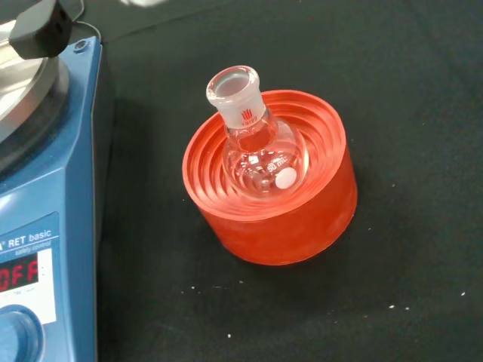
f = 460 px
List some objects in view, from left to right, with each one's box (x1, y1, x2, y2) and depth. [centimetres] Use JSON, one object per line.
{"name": "blue hotplate stirrer", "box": [0, 0, 113, 362], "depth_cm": 30.6}
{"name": "red flask stand", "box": [183, 90, 357, 265], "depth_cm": 23.5}
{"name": "clear glass flask", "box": [207, 66, 309, 198], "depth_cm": 24.0}

